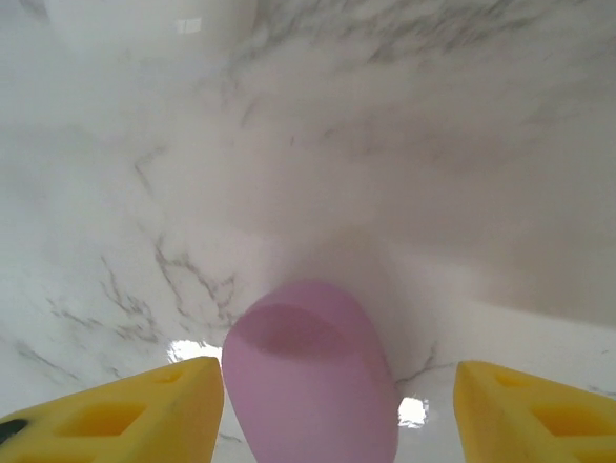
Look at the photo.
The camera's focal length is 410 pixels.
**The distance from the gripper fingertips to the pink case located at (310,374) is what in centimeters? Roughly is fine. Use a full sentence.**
The gap from the gripper tips to the pink case located at (310,374) is around 1 cm.

